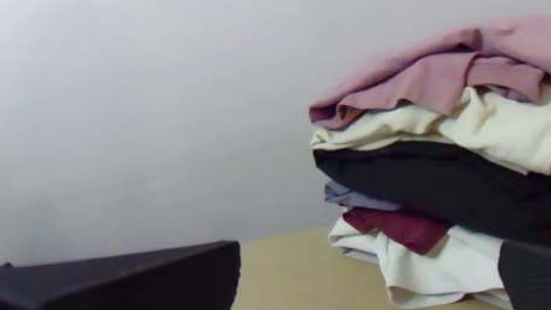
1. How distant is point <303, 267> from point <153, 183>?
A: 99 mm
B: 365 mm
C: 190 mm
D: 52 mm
B
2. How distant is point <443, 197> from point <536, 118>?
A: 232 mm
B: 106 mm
B
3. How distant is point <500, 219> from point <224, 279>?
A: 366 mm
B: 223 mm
B
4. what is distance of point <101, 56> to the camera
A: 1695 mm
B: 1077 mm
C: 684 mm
C
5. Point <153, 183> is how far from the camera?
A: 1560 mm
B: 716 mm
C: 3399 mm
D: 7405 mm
B
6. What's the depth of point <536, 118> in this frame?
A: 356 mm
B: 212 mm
B
